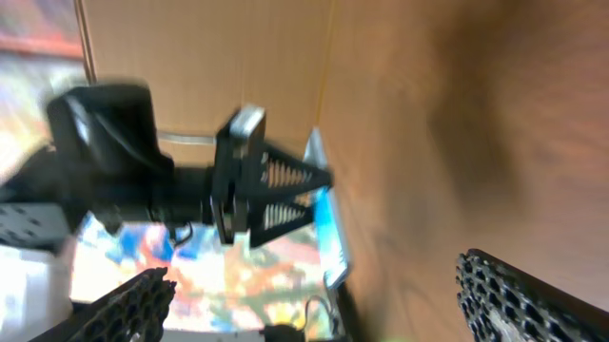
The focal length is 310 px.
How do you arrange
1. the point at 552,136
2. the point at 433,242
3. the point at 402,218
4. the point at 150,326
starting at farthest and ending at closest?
the point at 402,218 > the point at 433,242 > the point at 552,136 > the point at 150,326

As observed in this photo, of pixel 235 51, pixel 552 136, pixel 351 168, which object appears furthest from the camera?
pixel 235 51

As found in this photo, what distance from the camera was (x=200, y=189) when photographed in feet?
0.87

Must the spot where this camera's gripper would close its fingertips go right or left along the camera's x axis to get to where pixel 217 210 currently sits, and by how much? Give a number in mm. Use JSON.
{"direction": "left", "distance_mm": 67}

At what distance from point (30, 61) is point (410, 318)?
3.165 feet

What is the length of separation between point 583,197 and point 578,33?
100 mm

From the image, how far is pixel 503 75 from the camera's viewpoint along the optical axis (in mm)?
242

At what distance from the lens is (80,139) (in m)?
0.23

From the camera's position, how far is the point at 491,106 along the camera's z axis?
253 mm

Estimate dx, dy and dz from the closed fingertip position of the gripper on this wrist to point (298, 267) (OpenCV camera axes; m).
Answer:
(-0.012, 0.335, 1.070)

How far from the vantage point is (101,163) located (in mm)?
236

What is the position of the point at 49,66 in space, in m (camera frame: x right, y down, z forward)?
(-0.614, -0.252, 0.743)

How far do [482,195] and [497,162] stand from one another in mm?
30

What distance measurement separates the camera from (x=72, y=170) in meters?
0.24

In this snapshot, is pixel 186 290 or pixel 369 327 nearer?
pixel 369 327

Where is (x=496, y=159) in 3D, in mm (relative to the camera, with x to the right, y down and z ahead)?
(156, -8, 246)

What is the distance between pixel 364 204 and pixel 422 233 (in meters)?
0.18

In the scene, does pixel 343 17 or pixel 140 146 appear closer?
pixel 140 146

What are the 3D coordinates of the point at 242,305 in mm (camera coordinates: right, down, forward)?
(-236, 541, 1223)

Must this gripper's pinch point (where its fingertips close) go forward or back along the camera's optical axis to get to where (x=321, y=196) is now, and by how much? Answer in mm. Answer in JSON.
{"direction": "forward", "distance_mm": 190}

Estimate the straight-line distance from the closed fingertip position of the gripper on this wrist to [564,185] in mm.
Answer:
194

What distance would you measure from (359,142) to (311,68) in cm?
36.7

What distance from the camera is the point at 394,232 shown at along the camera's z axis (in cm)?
41.1

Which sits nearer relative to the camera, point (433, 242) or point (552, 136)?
point (552, 136)

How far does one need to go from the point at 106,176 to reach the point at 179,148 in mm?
682

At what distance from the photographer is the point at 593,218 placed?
0.18 m

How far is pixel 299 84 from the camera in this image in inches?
33.41
